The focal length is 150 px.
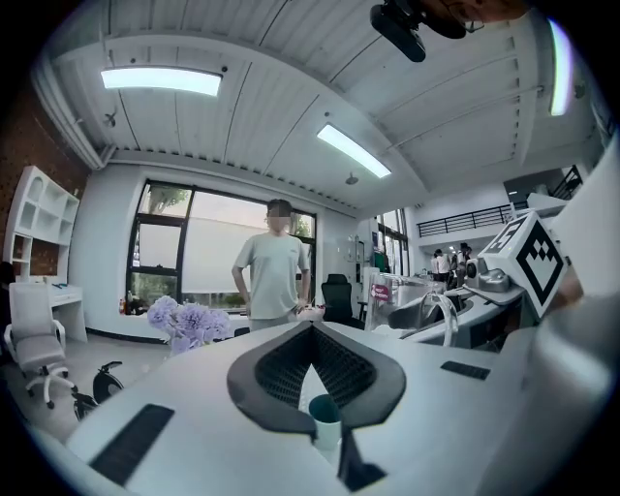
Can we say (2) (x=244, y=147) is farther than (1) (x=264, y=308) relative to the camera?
Yes

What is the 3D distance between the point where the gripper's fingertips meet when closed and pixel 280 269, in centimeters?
100.9

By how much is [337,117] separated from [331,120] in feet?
0.258

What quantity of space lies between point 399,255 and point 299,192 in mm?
4503

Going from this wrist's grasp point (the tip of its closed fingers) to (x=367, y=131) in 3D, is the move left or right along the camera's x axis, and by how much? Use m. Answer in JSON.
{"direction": "right", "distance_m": 0.728}

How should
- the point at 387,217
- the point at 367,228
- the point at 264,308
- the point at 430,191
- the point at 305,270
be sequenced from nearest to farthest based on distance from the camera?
the point at 264,308 < the point at 305,270 < the point at 430,191 < the point at 367,228 < the point at 387,217

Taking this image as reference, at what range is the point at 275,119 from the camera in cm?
137.7

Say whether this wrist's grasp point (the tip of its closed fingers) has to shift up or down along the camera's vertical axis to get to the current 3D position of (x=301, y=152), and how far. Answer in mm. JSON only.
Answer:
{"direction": "up", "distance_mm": 1526}

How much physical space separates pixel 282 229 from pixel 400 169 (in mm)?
2334

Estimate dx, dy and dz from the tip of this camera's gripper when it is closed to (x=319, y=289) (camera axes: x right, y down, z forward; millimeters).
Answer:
(204, 785, 3012)

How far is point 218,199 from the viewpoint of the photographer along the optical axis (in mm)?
2381

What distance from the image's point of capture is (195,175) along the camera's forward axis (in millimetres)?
1892

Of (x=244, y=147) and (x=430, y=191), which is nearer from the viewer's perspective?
(x=244, y=147)

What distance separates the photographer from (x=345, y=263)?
293.5 centimetres

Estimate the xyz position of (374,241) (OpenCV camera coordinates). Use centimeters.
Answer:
(203.4, -28.4, 436.1)

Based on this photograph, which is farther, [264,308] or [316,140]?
[316,140]

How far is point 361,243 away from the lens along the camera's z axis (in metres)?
3.275

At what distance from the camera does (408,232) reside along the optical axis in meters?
5.085

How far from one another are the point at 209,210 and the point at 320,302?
2.835 m

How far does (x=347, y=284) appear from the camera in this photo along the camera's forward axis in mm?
2363

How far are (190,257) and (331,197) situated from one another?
121.86 inches

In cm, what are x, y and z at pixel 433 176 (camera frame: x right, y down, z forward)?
(236.1, -141.3, 211.9)

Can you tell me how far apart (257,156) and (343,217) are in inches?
97.74

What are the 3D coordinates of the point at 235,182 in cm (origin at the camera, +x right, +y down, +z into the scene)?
(-128.9, -119.8, 227.7)

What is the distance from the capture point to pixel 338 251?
113.37 inches

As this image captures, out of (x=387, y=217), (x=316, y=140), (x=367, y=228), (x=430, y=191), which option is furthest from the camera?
(x=387, y=217)

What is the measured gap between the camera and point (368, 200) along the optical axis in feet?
10.837
